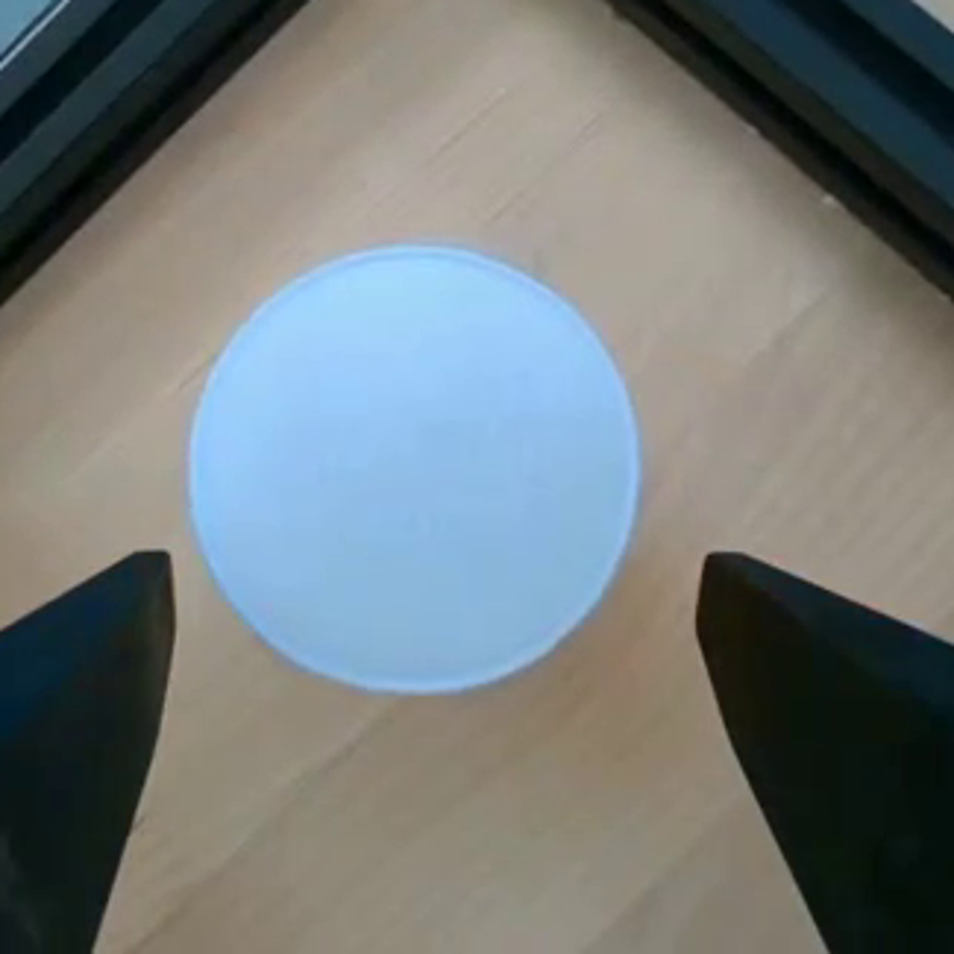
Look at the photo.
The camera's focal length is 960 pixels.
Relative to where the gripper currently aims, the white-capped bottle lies 5 millimetres left and 19 millimetres up.
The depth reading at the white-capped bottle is 93 millimetres.
